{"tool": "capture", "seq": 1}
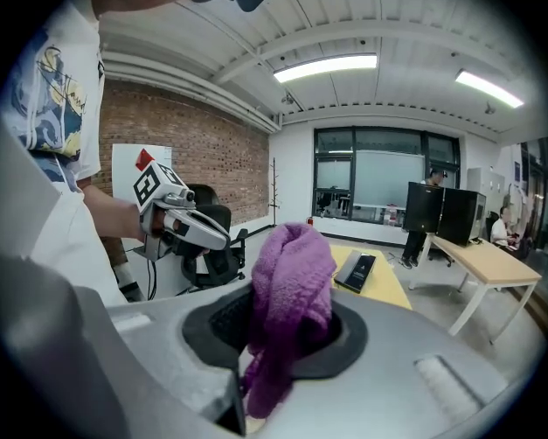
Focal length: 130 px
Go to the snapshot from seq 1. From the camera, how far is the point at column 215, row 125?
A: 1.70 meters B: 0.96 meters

A

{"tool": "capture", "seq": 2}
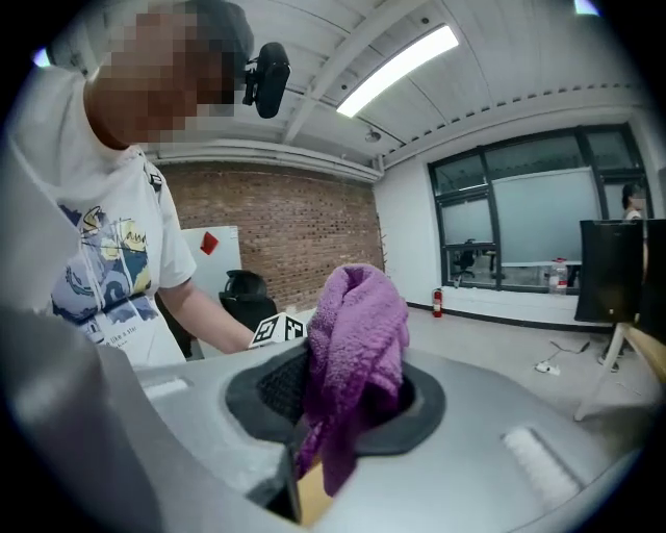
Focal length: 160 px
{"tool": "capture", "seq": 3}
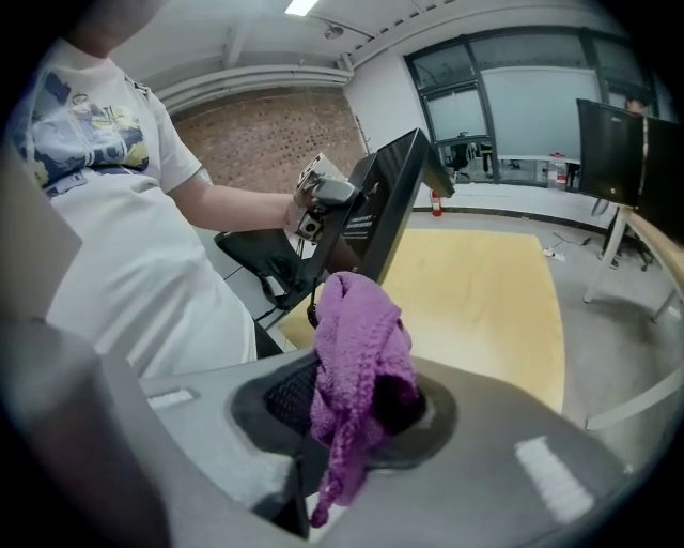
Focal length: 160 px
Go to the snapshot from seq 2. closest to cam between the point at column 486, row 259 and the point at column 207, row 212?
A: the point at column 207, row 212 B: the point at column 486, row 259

A

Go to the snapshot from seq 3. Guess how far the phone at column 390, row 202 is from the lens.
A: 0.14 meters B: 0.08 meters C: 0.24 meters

A

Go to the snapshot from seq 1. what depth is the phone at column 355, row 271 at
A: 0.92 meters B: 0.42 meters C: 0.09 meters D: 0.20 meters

B

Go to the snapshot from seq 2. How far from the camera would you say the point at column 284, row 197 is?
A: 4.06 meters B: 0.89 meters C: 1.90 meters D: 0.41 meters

C

